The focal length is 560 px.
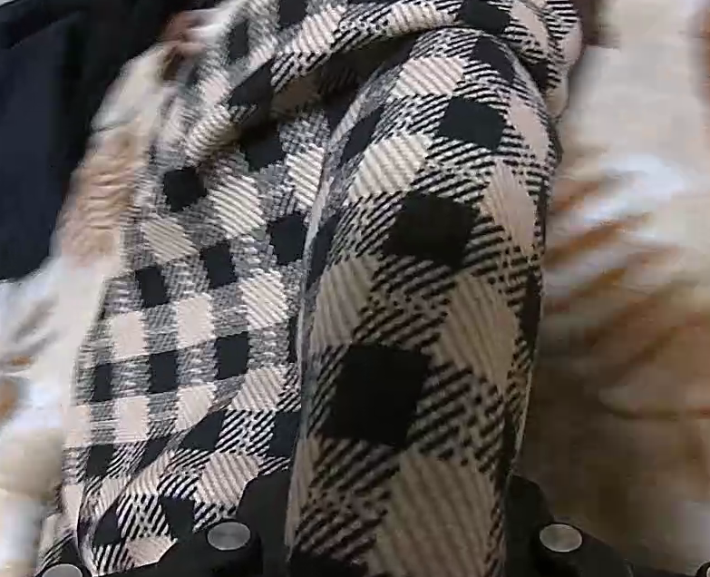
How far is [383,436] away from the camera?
7.2cm

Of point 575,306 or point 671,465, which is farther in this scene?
point 575,306

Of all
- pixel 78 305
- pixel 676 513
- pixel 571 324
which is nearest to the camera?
pixel 676 513

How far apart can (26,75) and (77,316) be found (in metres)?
0.252

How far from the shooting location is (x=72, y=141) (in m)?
0.462

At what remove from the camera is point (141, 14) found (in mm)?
458

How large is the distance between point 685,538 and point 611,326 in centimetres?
7.1

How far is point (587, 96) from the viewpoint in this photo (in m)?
0.214

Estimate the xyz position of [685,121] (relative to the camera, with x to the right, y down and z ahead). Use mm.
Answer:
(126, -64, 179)

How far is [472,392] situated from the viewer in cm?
7.7

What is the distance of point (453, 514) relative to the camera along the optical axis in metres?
0.068

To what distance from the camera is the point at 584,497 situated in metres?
0.142

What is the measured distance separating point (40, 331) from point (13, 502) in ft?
0.485

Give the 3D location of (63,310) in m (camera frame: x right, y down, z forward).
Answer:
(-0.223, 0.017, 0.383)

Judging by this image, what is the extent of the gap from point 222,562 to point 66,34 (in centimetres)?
55.2

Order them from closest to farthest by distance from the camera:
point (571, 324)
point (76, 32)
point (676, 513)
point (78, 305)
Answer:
point (676, 513)
point (571, 324)
point (78, 305)
point (76, 32)

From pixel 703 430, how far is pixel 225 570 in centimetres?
13.0

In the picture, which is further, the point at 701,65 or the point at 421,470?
the point at 701,65

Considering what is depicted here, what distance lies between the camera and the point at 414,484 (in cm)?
6.9

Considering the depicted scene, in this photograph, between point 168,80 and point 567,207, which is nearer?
point 567,207

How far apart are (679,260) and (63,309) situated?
1.310 ft

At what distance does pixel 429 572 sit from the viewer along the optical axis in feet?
0.208

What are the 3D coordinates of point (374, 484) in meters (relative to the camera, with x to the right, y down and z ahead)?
(0.002, 0.026, 0.070)
